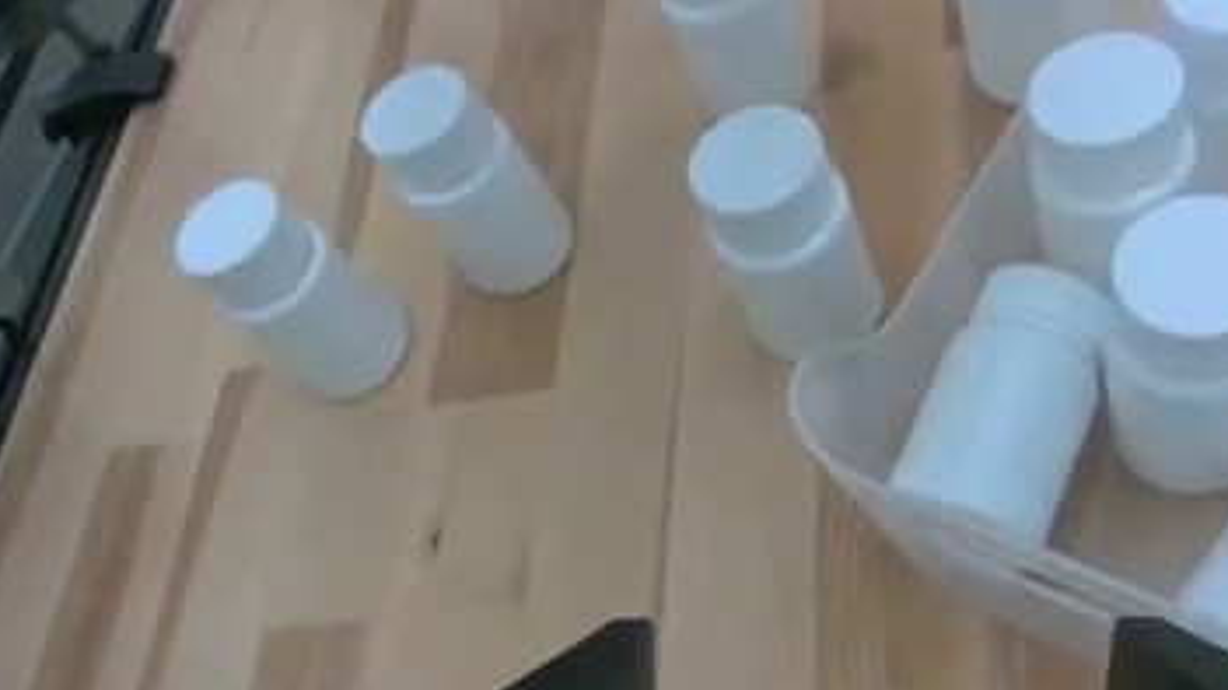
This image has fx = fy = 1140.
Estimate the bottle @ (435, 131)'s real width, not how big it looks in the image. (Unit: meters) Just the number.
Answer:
0.035
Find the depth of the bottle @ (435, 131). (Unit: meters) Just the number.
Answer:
0.328
